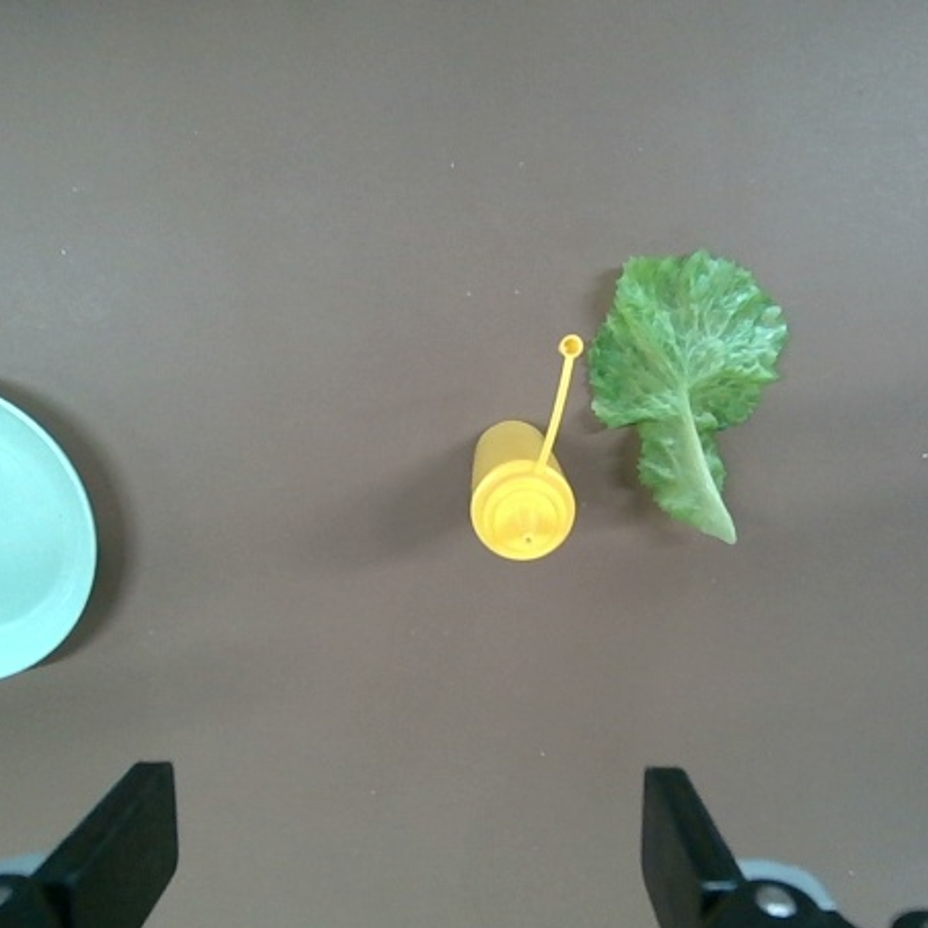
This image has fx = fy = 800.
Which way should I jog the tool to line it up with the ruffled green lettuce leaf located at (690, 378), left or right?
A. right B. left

A

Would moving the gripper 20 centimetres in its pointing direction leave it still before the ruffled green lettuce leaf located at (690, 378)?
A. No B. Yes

B

